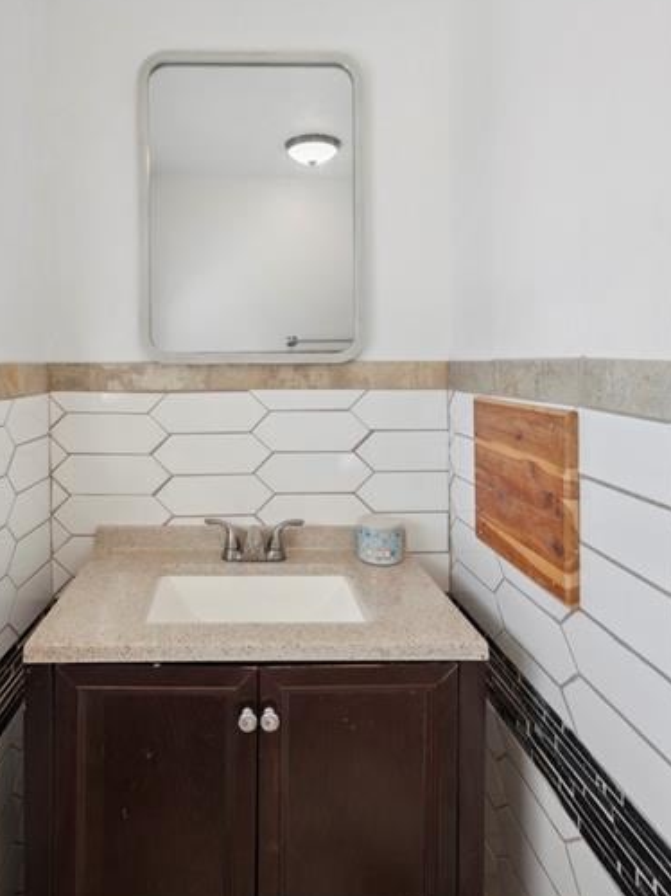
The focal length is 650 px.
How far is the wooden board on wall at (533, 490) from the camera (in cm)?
116.8
